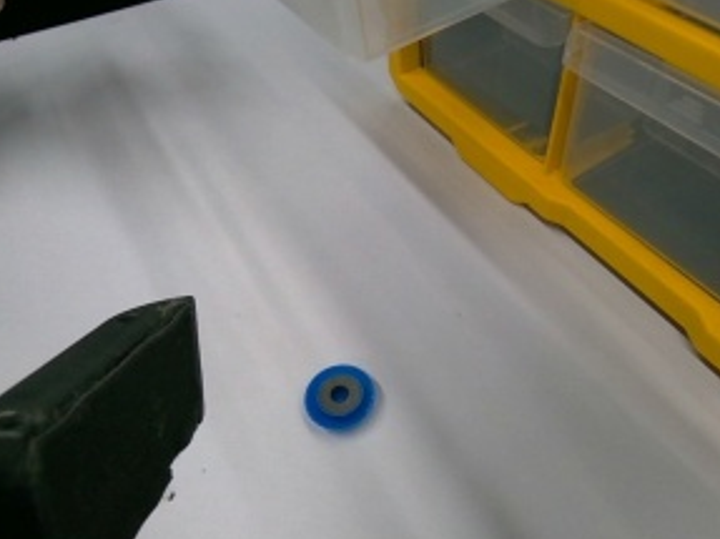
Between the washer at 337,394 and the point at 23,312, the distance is 165 mm.
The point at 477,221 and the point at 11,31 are 425 mm apart.
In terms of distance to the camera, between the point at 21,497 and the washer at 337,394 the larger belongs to the washer at 337,394.
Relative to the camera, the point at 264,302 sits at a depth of 268 mm.
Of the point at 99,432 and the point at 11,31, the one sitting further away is the point at 11,31.
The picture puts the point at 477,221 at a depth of 287 mm.
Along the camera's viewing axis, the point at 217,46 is 429 mm out.
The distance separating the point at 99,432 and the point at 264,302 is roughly 203 mm.
